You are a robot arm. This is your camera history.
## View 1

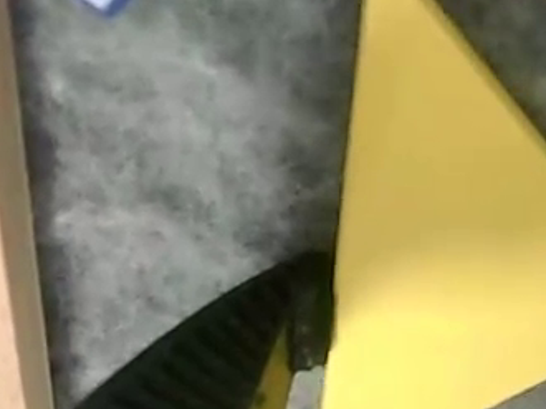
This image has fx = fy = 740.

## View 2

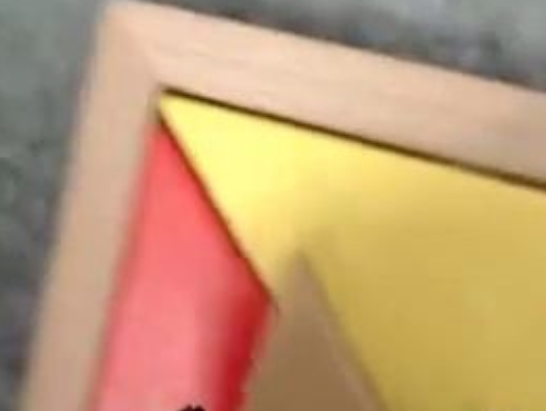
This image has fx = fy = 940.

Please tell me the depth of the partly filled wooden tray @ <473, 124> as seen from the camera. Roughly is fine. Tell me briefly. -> The camera is 0.12 m from the partly filled wooden tray @ <473, 124>.
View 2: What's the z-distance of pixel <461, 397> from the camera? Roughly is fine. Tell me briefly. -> Roughly 0.13 m from the viewpoint.
